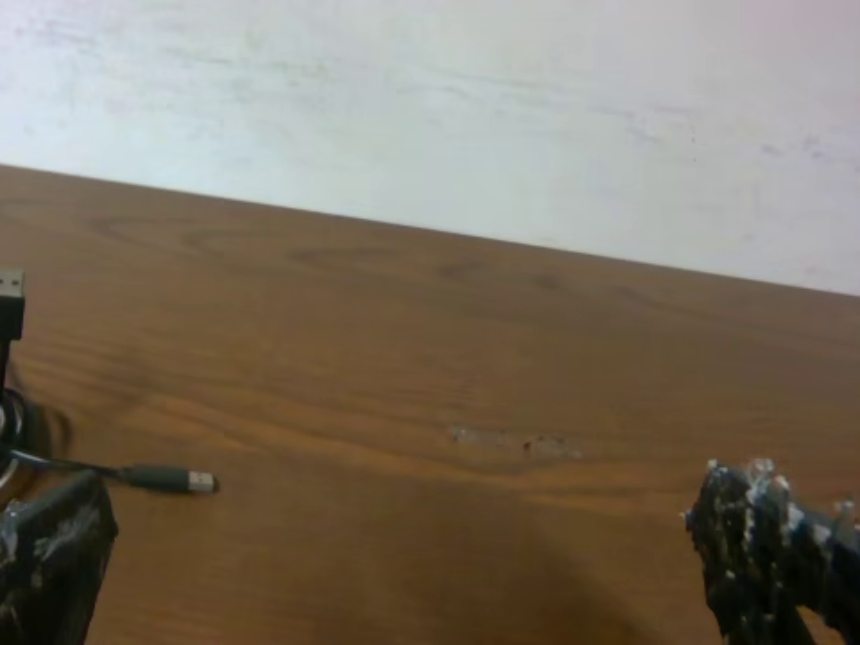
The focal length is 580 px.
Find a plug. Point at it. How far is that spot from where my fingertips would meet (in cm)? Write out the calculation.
Where the fingertips would meet: at (389, 533), depth ≈ 9.5 cm
Plug: at (8, 287), depth ≈ 26.3 cm
Forward = object depth − fingertip depth = 26.3 − 9.5 = 16.8 cm
Right of the fingertips ≈ -17.4 cm
Down from the fingertips ≈ -5.0 cm
Straight-line distance = √(forward² + right² + down²) = √(16.8² + (-17.4)² + (-5.0)²) = 24.7 cm
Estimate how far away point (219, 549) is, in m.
0.27
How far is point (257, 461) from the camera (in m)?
0.32
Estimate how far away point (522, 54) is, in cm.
52.3
